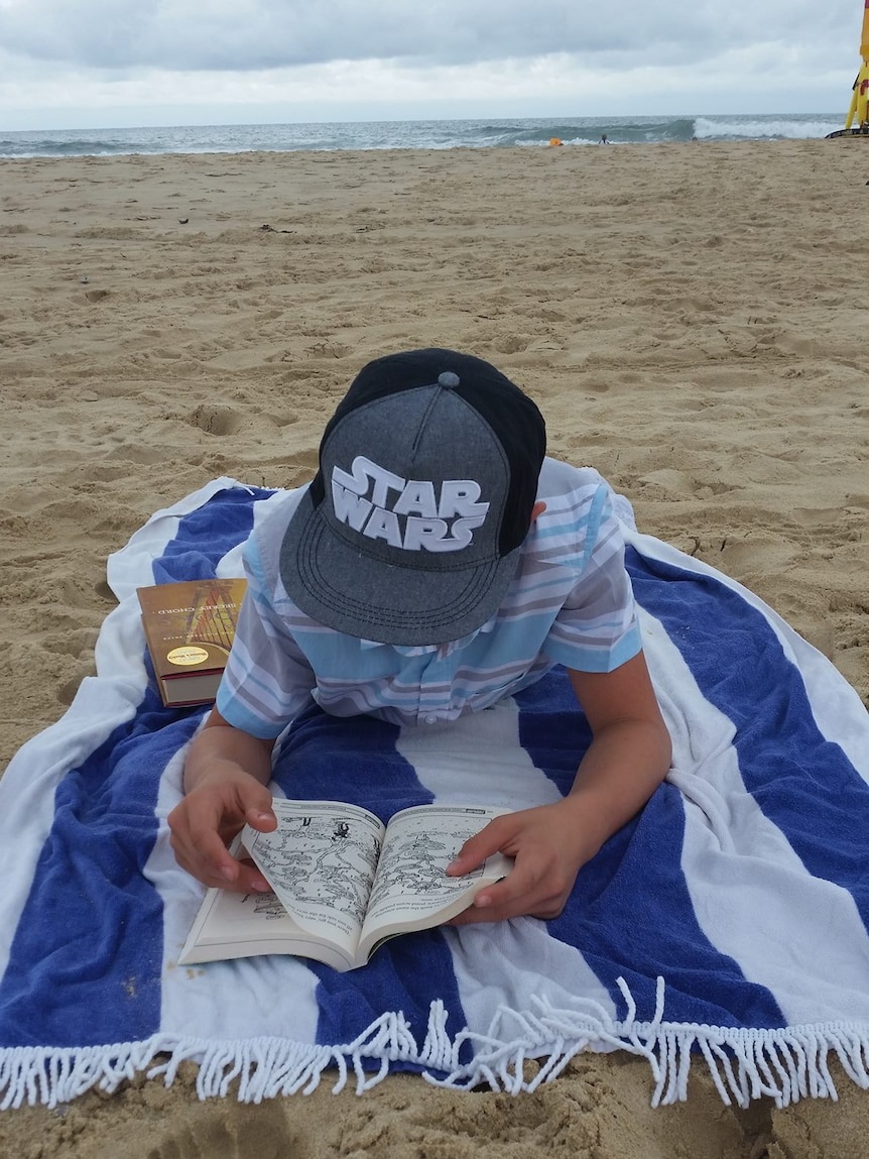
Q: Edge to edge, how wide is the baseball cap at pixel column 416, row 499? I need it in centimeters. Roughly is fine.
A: 16 centimetres
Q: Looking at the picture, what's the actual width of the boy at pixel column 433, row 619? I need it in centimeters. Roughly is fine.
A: 30 centimetres
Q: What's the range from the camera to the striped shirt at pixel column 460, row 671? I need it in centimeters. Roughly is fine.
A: 119 centimetres
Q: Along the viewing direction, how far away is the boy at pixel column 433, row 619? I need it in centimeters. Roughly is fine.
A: 102 centimetres
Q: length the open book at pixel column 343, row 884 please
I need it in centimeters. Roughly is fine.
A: 25 centimetres
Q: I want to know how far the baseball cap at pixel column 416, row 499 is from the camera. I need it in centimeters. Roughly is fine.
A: 99 centimetres
